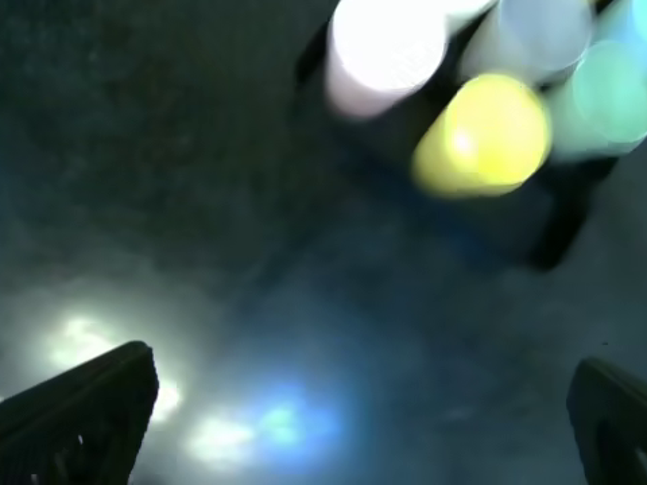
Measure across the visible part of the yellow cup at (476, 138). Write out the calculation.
Actual size ≈ 7.3 cm
Edges: (442, 110), (526, 179)
Size in pixels = √((526 − 442)² + (179 − 110)²) = 109 px
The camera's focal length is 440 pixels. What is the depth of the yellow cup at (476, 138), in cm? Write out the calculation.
Distance from the camera = focal length × actual size / size in pixels = 440 × 7.3 / 109 = 29.5 cm
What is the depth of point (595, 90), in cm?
33.6
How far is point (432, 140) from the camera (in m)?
0.318
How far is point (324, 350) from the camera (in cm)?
35.0
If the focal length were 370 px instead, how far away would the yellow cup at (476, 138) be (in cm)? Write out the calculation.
Distance from the camera = focal length × actual size / size in pixels = 370 × 7.3 / 109 = 24.8 cm
